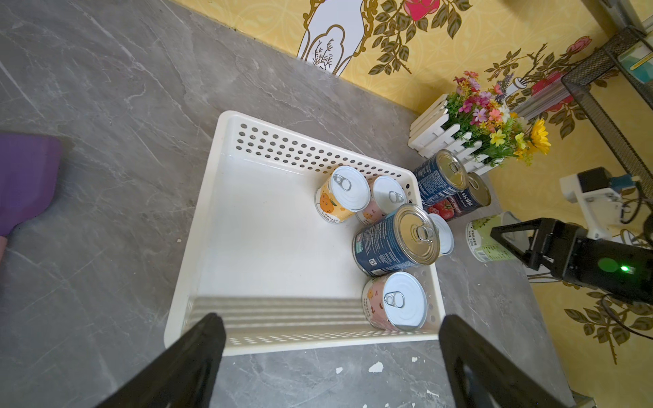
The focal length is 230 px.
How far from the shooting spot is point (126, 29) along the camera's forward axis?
363 mm

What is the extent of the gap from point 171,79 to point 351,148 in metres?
0.34

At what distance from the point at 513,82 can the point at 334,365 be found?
2.731 ft

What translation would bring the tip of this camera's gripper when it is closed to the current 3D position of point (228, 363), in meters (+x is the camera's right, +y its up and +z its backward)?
(-0.116, -0.129, -0.168)

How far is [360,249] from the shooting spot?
0.38 m

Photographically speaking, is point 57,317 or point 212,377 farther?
point 57,317

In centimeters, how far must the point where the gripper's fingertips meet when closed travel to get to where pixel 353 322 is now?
28.8

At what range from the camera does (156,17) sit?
15.72 inches

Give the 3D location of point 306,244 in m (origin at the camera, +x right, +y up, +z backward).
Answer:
(-0.034, -0.069, -0.363)

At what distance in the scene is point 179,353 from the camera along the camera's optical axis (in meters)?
0.07

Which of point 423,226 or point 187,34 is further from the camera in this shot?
point 187,34

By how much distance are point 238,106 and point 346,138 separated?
229 millimetres

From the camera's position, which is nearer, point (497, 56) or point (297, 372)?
point (297, 372)

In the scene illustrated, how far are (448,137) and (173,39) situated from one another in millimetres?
599

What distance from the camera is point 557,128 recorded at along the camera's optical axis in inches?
26.72

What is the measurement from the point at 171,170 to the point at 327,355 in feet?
1.05

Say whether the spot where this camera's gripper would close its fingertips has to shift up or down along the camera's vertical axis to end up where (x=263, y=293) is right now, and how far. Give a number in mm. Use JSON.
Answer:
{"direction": "down", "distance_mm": 70}

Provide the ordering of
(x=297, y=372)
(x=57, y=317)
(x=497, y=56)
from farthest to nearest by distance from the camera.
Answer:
(x=497, y=56)
(x=297, y=372)
(x=57, y=317)

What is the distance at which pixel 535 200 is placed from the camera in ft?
2.29

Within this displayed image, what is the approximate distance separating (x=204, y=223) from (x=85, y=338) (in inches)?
5.97

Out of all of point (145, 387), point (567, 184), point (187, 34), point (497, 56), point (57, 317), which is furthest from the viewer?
point (497, 56)

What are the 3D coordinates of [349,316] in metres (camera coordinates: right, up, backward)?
(0.033, -0.170, -0.350)

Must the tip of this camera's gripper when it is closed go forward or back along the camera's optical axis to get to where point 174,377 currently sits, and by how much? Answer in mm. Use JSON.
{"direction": "back", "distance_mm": 28}

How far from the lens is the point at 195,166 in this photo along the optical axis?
33.1cm

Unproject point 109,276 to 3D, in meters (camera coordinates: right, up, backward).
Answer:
(-0.236, -0.079, -0.245)

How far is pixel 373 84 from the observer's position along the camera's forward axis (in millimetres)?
646

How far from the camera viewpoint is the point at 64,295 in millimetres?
225
